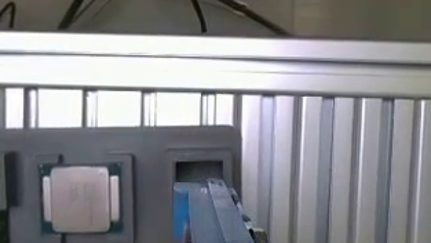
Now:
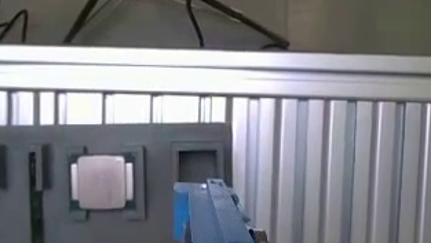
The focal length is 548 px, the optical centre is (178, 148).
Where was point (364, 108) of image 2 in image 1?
[402, 108]
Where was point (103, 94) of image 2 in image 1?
[84, 91]
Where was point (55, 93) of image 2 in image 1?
[25, 89]
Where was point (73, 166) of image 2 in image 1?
[45, 179]
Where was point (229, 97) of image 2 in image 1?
[237, 94]
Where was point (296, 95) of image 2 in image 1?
[320, 93]
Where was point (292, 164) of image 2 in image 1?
[314, 177]
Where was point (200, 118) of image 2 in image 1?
[202, 120]
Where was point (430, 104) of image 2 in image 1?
out of view
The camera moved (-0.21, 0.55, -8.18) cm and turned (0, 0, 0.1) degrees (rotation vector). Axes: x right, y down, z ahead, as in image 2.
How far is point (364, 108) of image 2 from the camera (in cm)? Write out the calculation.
In image 1: (402, 108)
Lens distortion: small
Corrected for the turn = (402, 108) rotated by (0, 0, -0.1) degrees = (402, 108)
Disparity in x = 402 - 364 = 38 px
Pixels from centre = 402 - 178 = 224 px
Depth = (focal length · move right - pixels from centre · move ahead) / disparity = (548 · (-0.21) - 224 · (-8.18)) / 38 = (-115.08 - (-1832.32)) / 38 = 1717.24 / 38 = 45.2 cm
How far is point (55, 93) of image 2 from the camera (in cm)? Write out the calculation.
In image 1: (25, 89)
Lens distortion: small
Corrected for the turn = (25, 89) rotated by (0, 0, -0.1) degrees = (25, 89)
Disparity in x = 25 - 55 = -30 px
Pixels from centre = 25 - 178 = -153 px
Depth = (focal length · move right - pixels from centre · move ahead) / disparity = (548 · (-0.21) - (-153) · (-8.18)) / (-30) = (-115.08 - 1251.54) / (-30) = -1366.62 / (-30) = 45.6 cm
